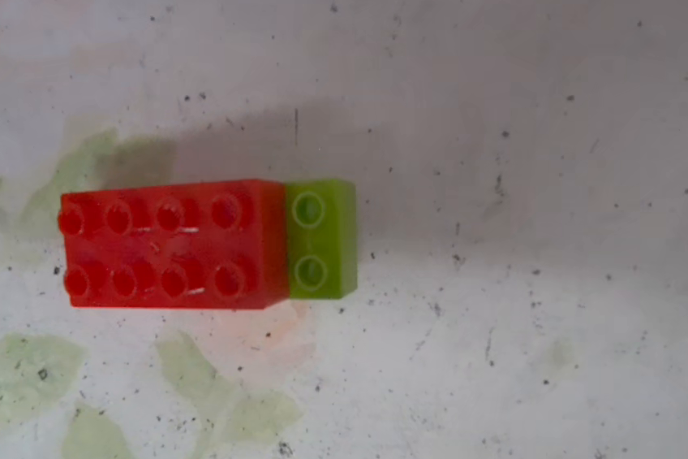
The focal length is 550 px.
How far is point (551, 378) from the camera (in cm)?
18.9
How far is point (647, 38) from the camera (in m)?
0.173
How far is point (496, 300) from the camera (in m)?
0.185
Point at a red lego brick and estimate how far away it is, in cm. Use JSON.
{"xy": [169, 244], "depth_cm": 15.1}
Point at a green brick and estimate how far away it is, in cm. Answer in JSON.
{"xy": [321, 204], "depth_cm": 15.0}
